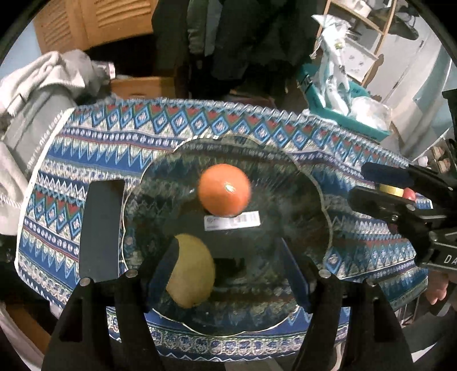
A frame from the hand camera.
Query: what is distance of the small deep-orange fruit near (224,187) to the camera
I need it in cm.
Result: Close to 18.5 centimeters.
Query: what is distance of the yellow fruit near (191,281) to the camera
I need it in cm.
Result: Close to 14.7 centimeters.
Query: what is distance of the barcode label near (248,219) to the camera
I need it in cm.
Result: Close to 23.5 centimeters.
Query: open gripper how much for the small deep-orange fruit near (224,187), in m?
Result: I'd estimate 0.060 meters.
